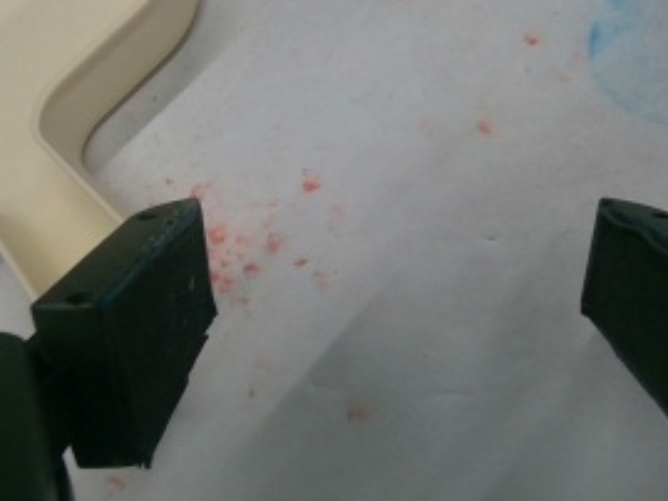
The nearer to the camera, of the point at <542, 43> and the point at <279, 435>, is the point at <279, 435>.
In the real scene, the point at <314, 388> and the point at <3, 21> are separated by 18.1 centimetres, point to point.
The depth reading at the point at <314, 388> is 11.9 centimetres.
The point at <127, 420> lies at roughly 7.8 centimetres from the camera.
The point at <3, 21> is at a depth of 20.4 centimetres.
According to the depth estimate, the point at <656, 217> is 8.3 centimetres from the camera.
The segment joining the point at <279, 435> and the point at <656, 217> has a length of 8.5 centimetres.
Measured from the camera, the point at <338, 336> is 12.2 centimetres away.
